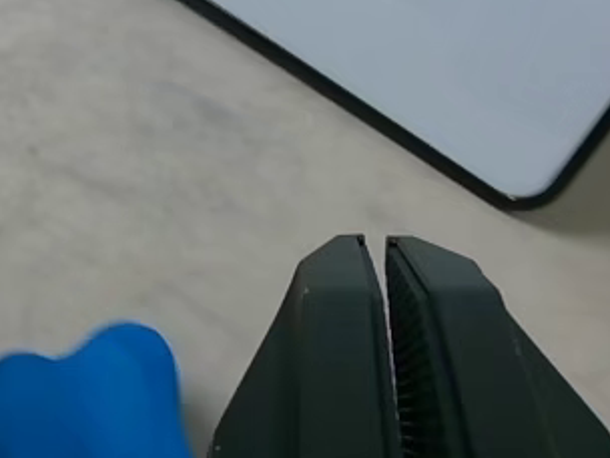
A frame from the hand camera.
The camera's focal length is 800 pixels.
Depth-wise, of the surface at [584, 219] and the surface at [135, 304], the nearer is the surface at [135, 304].
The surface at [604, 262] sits 0.218 m from the camera.
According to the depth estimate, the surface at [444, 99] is 0.217 m from the camera.
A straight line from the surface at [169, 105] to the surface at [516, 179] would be 0.097 m long.
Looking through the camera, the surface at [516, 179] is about 0.217 m away.
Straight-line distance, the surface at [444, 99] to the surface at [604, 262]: 0.062 m.
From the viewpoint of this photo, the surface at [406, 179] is 0.219 m away.
